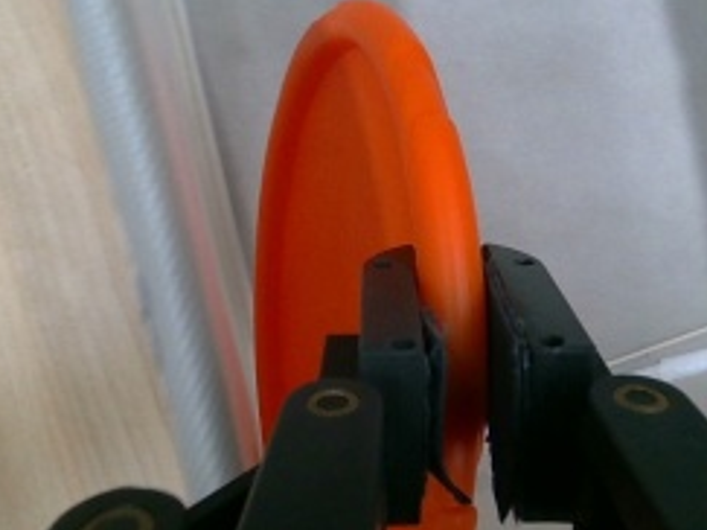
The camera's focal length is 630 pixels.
As far as I can tell, the point at (344, 455) is 0.062 m from the camera.
Of the point at (109, 342) and the point at (429, 225), the camera is closer to the point at (429, 225).
The depth at the point at (510, 423) is 0.076 m.
The camera is separated from the point at (27, 251) by 0.258 m.
The estimated depth of the point at (10, 525) from the camera is 0.272 m.
